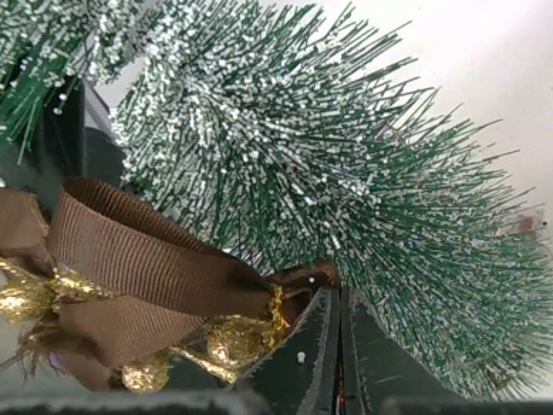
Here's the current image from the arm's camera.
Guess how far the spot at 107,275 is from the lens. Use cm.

That's 13.4 cm.

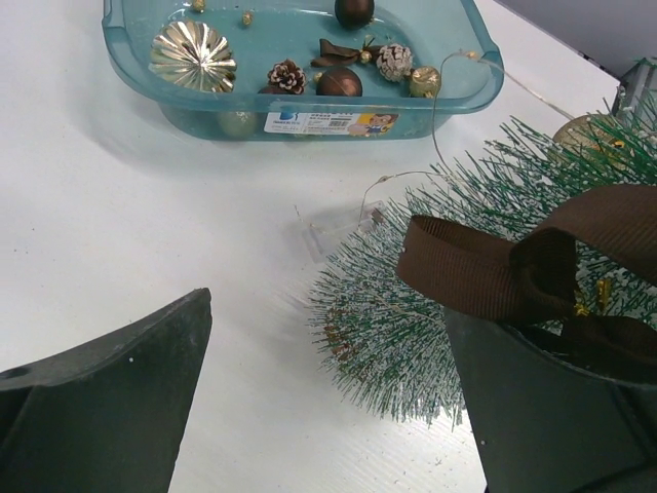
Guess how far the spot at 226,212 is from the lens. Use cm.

That's 36.5 cm.

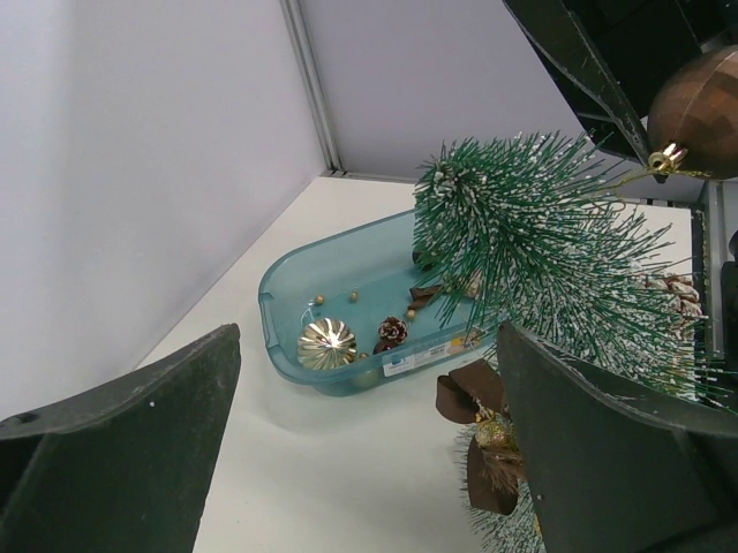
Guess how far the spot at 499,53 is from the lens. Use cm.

That's 75.1 cm.

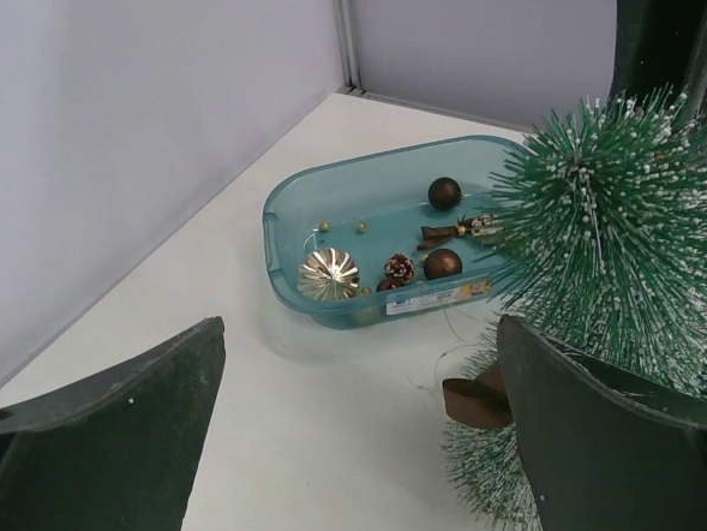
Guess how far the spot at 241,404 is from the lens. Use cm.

That's 52.5 cm.

